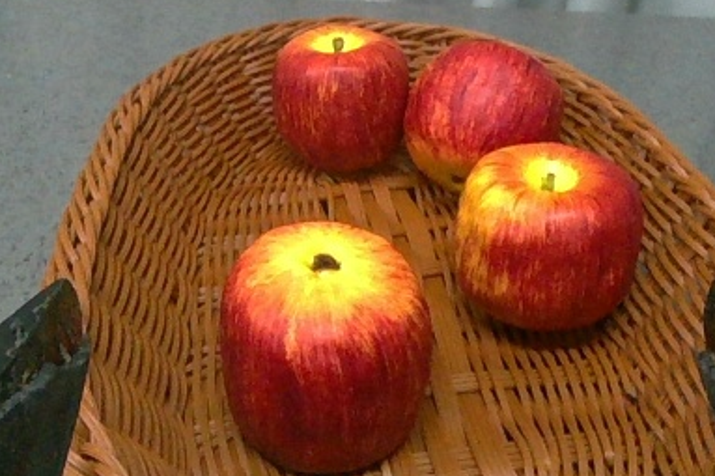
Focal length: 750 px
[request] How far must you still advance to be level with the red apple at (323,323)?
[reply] 0.079 m.
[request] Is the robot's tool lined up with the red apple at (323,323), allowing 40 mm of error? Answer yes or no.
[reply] No.
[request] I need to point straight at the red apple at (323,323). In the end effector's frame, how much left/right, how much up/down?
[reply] Left by 0.006 m; down by 0.083 m.
